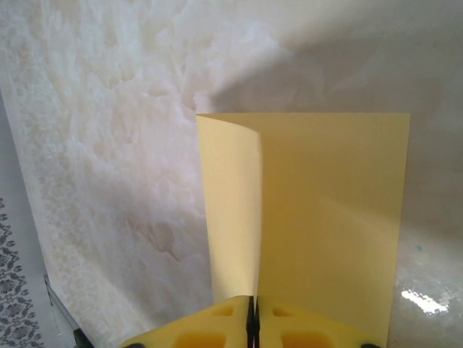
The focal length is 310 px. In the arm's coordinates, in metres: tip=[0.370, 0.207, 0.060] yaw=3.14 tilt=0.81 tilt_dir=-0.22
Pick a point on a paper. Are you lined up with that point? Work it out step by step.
Paper: at (329, 170)
Spot straight below the gripper: (328, 262)
Offset right in the image ≈ -0.002 m
Offset up in the image ≈ 0.036 m
Image right, in the arm's axes = (cos(yaw), sin(yaw)) = (cos(3.14), sin(3.14)) = (-1.000, 0.002)
Image up, in the arm's axes = (-sin(yaw), cos(yaw)) = (-0.002, -1.000)
Move = offset right * image right + offset up * image up = -0.002 * (-1.000, 0.002) + 0.036 * (-0.002, -1.000) = (0.002, -0.036) m
Target = tip + move = (0.370, 0.207) + (0.002, -0.036) = (0.372, 0.171) m
Distance to move = sqrt(0.002^2 + (-0.036)^2) = 0.036 m
Lined up (within 0.02 m)? 0.036 >= 0.02, so no
